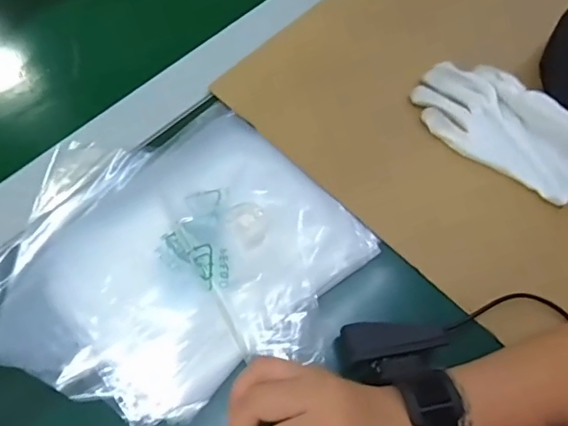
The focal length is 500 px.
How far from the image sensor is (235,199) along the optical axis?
16.30 inches

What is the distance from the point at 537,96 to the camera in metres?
0.432

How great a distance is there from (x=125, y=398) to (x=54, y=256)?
125 mm

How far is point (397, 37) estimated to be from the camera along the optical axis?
0.711 m

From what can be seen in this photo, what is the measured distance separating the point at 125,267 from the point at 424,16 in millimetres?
524

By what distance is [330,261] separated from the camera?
39.9 centimetres

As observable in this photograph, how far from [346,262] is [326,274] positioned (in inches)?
0.82

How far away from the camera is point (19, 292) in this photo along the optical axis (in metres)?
0.381

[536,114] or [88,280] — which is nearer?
[88,280]

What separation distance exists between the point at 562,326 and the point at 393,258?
0.141 meters

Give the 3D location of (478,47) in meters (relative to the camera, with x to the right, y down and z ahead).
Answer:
(0.247, -0.210, 0.650)

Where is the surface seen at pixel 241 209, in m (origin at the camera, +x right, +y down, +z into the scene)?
(-0.035, -0.002, 0.407)

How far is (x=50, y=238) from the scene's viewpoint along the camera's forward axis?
395 mm

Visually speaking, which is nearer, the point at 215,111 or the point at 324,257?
the point at 324,257

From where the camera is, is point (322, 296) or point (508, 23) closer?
point (322, 296)

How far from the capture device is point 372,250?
0.410 meters

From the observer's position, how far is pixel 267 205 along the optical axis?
41.1 cm

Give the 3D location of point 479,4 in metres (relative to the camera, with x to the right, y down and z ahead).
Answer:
(0.238, -0.254, 0.625)

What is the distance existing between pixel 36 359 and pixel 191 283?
124mm

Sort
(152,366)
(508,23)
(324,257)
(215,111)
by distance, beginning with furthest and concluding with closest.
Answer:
(508,23) → (215,111) → (324,257) → (152,366)

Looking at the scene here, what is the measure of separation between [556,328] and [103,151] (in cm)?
40.3

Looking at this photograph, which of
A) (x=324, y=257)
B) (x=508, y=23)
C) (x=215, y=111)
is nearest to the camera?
(x=324, y=257)

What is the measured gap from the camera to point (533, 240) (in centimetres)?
50.3
